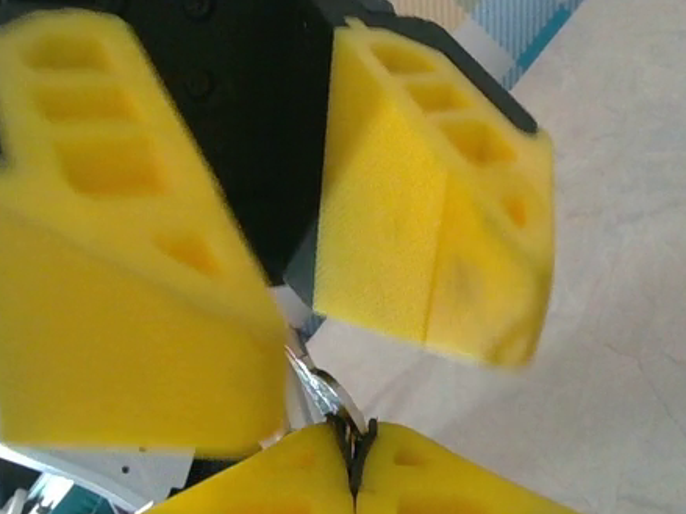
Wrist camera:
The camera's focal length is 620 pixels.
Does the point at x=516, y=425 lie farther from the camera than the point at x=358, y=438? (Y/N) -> Y
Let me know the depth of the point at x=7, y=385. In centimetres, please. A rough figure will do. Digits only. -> 6
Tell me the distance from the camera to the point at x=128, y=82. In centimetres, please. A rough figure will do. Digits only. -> 8
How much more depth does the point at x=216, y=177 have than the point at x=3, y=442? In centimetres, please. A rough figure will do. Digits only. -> 6
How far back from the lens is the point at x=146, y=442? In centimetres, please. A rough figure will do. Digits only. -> 6
